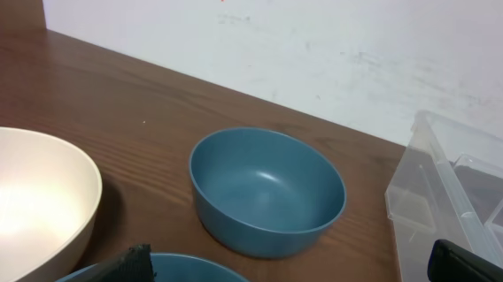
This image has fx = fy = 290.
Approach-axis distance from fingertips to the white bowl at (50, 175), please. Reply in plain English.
Roughly 15.2 cm ahead of the tips.
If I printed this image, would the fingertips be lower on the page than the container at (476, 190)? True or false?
True.
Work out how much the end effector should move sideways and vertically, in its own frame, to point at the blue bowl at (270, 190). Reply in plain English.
In gripper coordinates, pointing the fingers straight at the blue bowl at (270, 190) calls for a shift of 1.9 cm to the left and 13.4 cm down.
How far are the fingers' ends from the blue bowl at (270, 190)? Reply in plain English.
approx 27.9 cm
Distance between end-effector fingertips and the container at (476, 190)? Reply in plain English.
Close to 44.3 cm.
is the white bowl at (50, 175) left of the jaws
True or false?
True
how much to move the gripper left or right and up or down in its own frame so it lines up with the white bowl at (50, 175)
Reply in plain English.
Go 21.2 cm to the left and 5.8 cm down.
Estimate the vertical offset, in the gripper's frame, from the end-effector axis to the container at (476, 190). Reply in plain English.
The up/down move of the end effector in its own frame that lines it up with the container at (476, 190) is 16.5 cm down.
